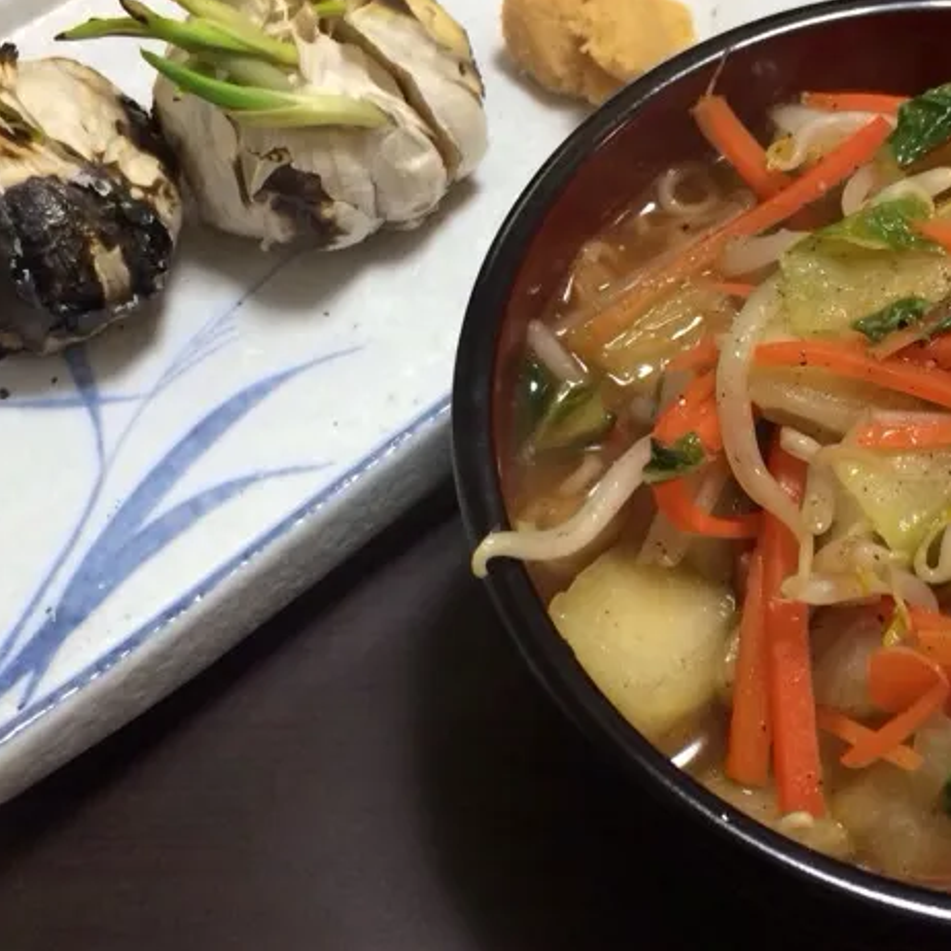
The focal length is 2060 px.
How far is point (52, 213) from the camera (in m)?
0.34
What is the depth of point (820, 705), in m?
0.27
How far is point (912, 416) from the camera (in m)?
0.27
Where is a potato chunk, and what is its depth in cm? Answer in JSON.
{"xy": [647, 637], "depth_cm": 27.4}
